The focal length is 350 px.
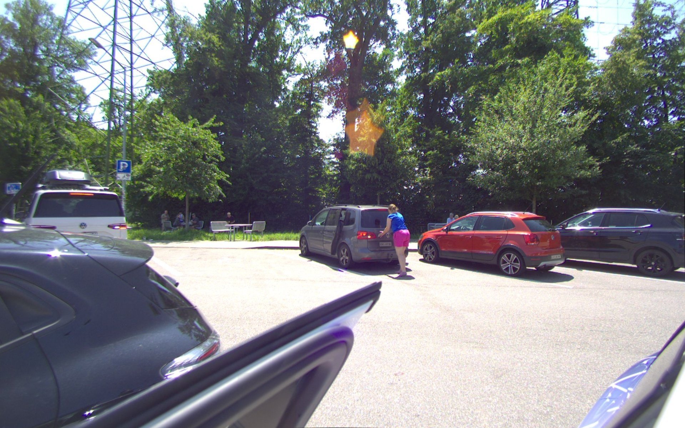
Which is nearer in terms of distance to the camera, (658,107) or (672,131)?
(672,131)

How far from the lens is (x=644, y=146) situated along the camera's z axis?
64.4 feet

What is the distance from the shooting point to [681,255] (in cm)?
802

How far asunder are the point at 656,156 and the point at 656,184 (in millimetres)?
2016

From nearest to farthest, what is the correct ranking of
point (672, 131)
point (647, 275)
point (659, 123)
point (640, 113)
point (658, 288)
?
point (658, 288) → point (647, 275) → point (672, 131) → point (640, 113) → point (659, 123)

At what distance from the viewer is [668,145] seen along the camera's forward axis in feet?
63.9

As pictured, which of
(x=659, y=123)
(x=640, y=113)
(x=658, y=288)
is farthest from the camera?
(x=659, y=123)

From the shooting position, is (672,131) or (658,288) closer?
(658,288)

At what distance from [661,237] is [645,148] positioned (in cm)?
1452

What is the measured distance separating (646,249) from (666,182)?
54.6 ft

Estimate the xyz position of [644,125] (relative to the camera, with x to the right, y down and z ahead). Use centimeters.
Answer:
(1824, -483, 2104)

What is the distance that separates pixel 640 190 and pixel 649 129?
10.9ft

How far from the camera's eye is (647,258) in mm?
8586

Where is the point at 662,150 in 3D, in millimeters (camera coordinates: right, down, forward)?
(18373, -3224, 20026)

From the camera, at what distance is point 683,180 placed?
802 inches

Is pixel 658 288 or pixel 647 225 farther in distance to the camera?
pixel 647 225

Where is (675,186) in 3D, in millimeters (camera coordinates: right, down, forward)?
(18542, -1265, 19461)

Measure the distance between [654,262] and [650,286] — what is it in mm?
1901

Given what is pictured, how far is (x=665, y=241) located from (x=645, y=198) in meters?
13.9

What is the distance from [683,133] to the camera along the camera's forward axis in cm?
2170

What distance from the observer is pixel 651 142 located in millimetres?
19981

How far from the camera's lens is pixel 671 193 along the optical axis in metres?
19.7

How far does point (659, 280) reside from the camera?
763 centimetres
